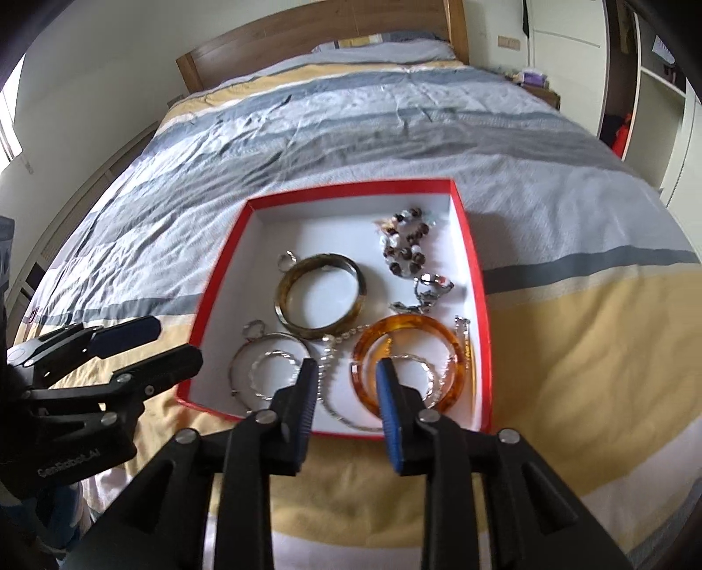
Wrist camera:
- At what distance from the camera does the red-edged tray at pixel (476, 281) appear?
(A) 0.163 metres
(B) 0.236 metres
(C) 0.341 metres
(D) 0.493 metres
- (A)
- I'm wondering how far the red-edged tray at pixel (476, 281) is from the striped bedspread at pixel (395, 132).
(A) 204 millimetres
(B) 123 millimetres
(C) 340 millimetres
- (C)
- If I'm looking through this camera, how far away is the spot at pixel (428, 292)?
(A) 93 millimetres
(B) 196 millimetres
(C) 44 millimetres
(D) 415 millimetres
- (B)
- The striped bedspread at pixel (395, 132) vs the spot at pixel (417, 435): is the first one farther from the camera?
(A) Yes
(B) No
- (A)
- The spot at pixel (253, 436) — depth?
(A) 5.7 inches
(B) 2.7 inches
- (B)
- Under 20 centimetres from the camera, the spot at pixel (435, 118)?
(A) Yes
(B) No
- (B)
